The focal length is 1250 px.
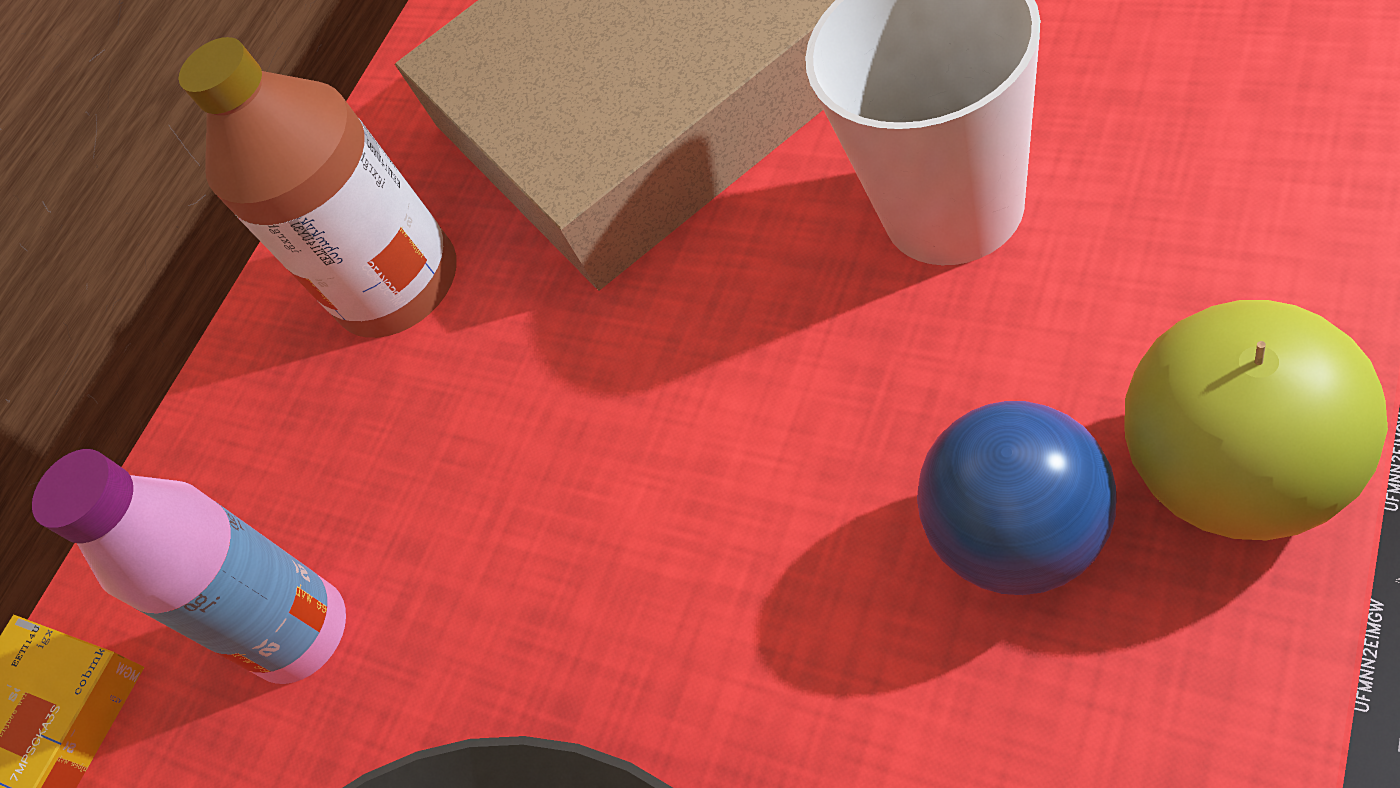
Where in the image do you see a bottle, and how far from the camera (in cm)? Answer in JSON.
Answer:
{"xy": [318, 192], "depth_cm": 53.4}

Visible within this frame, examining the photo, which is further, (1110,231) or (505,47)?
(505,47)

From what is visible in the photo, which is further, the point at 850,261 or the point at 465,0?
the point at 465,0

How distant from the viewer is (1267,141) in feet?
1.715

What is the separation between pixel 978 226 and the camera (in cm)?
51.2

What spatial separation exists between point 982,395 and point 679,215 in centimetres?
17.4

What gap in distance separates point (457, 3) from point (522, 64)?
150mm

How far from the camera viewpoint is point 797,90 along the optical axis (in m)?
0.586

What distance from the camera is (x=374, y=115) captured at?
704 mm

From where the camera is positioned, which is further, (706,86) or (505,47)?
(505,47)

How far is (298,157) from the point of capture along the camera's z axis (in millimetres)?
524

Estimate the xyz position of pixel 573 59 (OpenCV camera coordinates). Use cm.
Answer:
(-6.1, -16.2, 60.4)

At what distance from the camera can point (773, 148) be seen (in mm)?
600

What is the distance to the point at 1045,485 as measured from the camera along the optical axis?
1.329 ft

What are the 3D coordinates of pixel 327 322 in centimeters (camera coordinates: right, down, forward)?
(-18.9, -3.6, 63.1)

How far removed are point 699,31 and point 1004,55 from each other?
15.4cm

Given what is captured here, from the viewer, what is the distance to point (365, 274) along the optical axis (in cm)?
57.6

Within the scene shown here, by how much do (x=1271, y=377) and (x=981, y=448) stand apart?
3.61 inches
